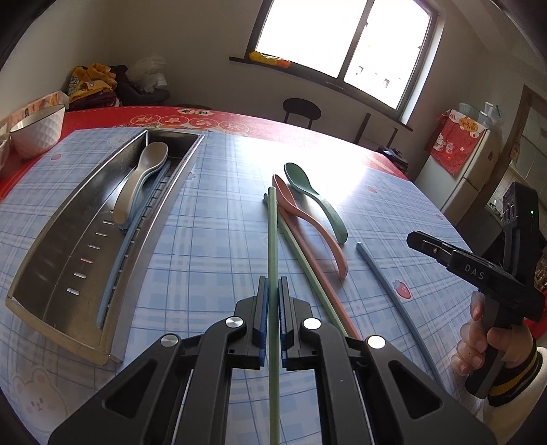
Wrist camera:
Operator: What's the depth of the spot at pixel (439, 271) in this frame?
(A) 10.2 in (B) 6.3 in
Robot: A
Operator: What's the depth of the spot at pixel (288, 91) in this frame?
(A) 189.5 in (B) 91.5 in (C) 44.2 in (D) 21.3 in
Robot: C
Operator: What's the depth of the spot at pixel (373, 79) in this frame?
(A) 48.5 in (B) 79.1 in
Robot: A
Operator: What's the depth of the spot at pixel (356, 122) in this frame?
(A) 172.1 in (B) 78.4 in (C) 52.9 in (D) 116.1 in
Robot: C
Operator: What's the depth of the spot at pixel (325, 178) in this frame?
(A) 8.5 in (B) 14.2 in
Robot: B
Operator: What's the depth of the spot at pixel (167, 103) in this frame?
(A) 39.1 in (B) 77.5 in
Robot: A
